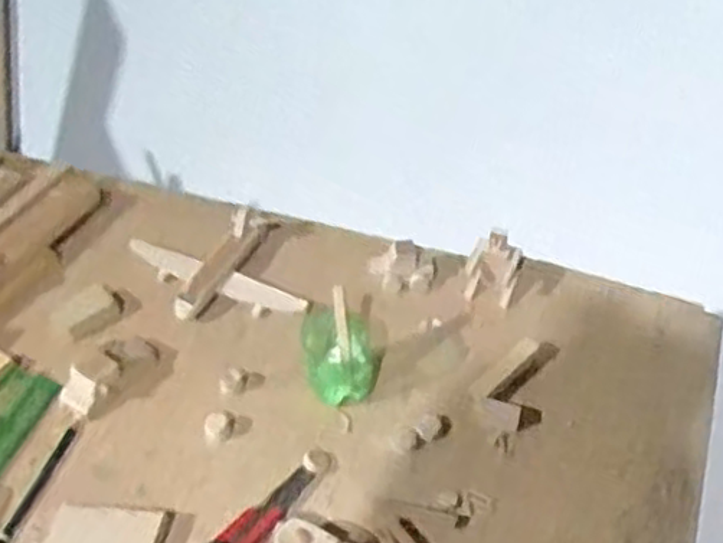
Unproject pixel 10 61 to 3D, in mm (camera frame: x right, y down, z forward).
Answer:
(-510, -308, 1326)

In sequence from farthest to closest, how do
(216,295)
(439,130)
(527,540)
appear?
(439,130) → (216,295) → (527,540)

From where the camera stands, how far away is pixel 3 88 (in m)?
1.370

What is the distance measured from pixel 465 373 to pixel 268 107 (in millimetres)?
714

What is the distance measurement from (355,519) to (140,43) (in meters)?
0.882

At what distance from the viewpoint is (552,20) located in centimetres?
127.0

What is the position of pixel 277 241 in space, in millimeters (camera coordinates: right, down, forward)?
(-82, -30, 872)

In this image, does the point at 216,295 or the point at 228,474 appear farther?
the point at 216,295

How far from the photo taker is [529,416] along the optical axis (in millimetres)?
728

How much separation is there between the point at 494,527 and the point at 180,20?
3.046 feet

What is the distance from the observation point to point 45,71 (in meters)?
1.304

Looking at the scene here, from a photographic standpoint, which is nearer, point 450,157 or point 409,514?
point 409,514

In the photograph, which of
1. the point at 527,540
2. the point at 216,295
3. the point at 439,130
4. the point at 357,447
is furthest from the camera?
the point at 439,130

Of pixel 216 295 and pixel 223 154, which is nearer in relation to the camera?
pixel 216 295

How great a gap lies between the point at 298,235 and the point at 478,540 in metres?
0.362

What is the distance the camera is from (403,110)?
4.445 ft

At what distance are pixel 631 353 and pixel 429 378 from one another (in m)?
0.185

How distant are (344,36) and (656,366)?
0.757 meters

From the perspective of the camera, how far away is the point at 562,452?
70.5 centimetres

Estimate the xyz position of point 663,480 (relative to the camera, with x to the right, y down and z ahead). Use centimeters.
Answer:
(24.4, 16.9, 68.0)

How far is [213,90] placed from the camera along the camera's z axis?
1.337 metres

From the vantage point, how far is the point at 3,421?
0.757 metres

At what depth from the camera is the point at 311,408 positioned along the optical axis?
75.3cm
